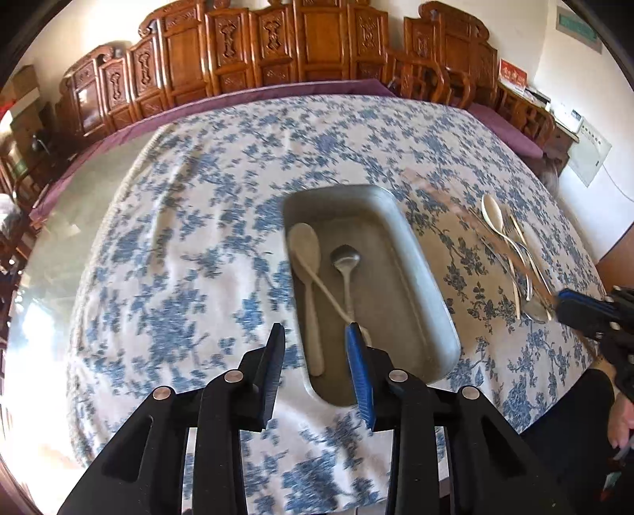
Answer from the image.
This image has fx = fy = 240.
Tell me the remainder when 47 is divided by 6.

The remainder is 5

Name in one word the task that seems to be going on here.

Sorting

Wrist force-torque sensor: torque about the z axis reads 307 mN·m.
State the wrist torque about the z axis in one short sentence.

The torque about the z axis is 307 mN·m.

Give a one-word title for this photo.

Utensils

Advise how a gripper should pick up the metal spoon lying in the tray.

Pinch it gently by the handle

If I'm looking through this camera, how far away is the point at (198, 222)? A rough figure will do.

Roughly 0.30 m.

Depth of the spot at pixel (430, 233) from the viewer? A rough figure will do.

Roughly 0.29 m.

